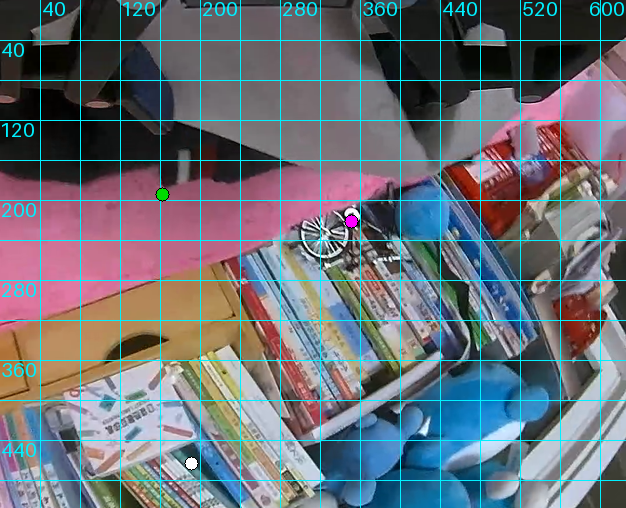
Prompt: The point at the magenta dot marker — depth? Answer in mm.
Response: 556

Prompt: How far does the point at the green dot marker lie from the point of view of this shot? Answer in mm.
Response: 347

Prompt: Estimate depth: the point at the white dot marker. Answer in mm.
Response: 440

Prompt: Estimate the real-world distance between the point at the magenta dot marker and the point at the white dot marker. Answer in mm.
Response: 350

